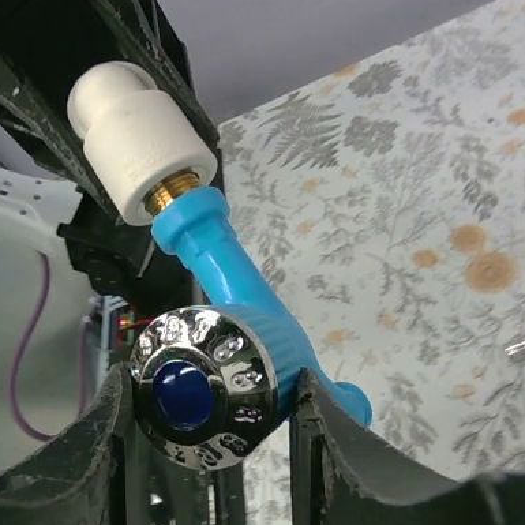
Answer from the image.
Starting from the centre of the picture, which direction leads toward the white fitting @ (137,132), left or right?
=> left
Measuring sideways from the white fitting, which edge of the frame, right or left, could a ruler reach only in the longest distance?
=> right
